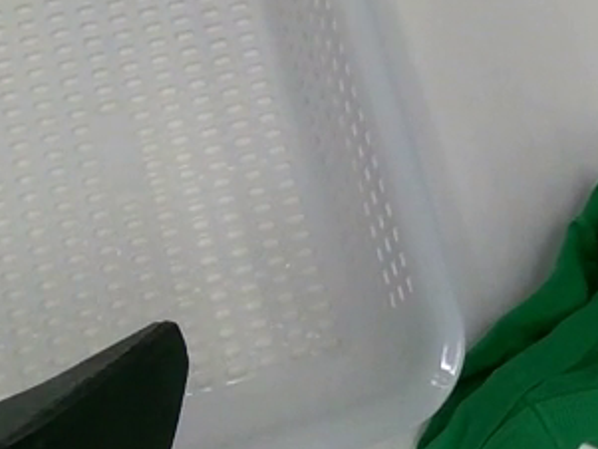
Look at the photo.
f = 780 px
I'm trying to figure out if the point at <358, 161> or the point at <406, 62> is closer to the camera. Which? The point at <358, 161>.
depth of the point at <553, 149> Approximately 39.9 cm.
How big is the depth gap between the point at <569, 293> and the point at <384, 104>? Approximately 4.6 cm.
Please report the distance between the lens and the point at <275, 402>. Approximately 37.5 cm.
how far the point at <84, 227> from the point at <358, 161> Approximately 15.4 cm.
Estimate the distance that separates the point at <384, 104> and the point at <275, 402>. Approximately 15.6 cm.
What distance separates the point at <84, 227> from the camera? Approximately 40.9 cm.
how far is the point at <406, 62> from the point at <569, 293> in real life Approximately 15.5 cm.
